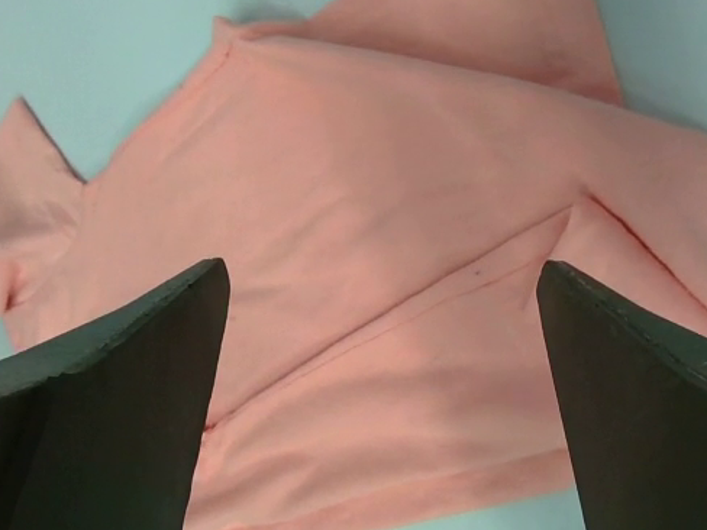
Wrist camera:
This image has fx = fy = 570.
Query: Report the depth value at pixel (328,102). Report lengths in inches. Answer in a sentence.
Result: The camera is separated from pixel (328,102) by 11.8 in.
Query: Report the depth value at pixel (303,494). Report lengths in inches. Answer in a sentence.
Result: The camera is separated from pixel (303,494) by 14.9 in.
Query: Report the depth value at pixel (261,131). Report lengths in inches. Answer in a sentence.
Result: The camera is separated from pixel (261,131) by 12.9 in.
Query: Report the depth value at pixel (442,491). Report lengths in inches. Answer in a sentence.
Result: The camera is separated from pixel (442,491) by 12.6 in.
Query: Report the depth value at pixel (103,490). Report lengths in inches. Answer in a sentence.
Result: The camera is separated from pixel (103,490) by 3.0 in.
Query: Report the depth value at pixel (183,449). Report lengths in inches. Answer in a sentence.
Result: The camera is separated from pixel (183,449) by 4.1 in.
